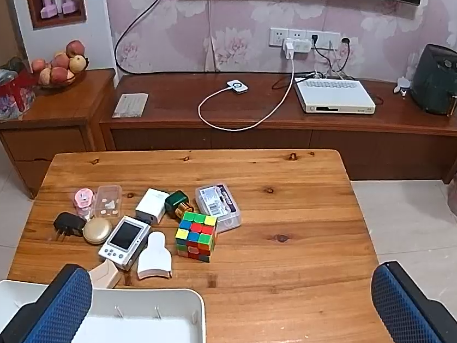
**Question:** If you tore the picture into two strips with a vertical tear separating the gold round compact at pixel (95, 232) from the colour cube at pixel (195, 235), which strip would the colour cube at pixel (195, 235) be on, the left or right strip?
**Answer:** Right

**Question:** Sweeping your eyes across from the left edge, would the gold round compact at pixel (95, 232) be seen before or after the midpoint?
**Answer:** Before

